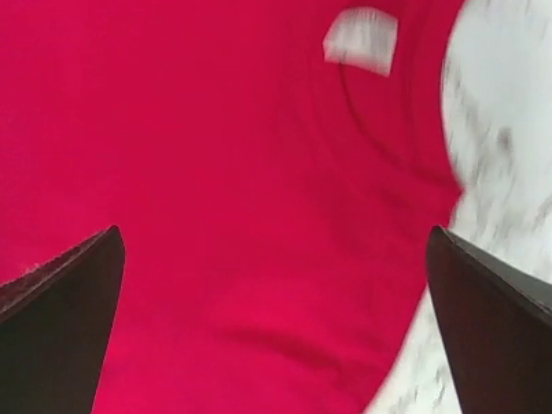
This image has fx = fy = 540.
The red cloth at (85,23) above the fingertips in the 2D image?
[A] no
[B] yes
B
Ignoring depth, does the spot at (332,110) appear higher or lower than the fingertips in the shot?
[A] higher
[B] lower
A
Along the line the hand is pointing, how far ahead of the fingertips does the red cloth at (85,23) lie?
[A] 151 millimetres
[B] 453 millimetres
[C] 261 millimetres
C
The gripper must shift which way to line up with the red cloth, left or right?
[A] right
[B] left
B
